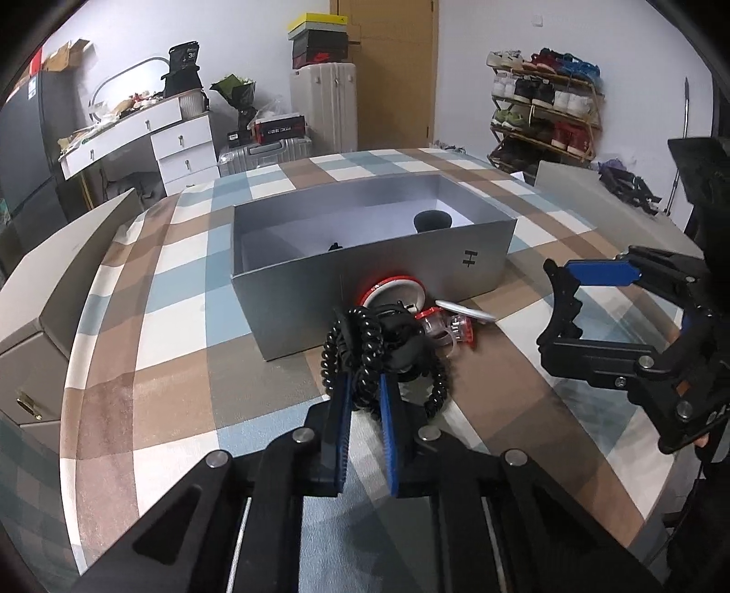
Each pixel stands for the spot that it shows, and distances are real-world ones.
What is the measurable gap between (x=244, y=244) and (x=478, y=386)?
19.0cm

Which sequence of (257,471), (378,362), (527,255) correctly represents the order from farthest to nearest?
1. (527,255)
2. (378,362)
3. (257,471)

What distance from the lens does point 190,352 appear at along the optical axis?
166 mm

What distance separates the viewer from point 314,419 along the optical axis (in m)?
0.089

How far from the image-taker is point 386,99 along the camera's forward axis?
1718 millimetres

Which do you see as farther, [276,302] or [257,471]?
[276,302]

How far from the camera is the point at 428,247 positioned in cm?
15.6

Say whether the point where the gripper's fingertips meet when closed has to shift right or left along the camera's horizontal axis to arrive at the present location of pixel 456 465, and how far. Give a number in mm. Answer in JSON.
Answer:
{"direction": "right", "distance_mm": 24}

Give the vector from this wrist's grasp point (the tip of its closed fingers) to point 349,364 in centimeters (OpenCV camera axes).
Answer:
(-0.7, -1.1, -0.8)

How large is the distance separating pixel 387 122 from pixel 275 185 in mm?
1995

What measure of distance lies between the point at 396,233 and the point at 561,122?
1.516 m

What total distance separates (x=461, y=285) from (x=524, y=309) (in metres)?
0.061

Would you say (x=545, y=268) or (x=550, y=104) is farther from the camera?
(x=550, y=104)

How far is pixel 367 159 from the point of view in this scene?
0.489 m

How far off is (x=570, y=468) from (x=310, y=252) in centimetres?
24.7

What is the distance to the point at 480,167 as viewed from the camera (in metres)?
0.497

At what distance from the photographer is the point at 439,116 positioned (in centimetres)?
190.4

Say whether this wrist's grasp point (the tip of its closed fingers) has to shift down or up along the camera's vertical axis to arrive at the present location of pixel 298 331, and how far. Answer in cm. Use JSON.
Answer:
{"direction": "up", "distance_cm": 2.4}

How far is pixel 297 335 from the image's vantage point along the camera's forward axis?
158mm

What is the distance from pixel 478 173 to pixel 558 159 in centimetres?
126.5

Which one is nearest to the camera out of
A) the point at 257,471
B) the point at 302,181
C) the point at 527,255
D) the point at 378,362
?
the point at 257,471

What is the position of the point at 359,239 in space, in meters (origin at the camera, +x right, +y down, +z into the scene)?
(-0.006, -0.064, 0.243)

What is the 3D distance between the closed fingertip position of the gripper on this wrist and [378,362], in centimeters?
1.8

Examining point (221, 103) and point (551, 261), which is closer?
point (551, 261)

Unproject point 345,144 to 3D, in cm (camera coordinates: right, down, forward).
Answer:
(-11.7, -97.9, 143.4)

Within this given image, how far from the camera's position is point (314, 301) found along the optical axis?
147 millimetres

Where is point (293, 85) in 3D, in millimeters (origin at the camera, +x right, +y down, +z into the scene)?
(-460, -1442, 1320)
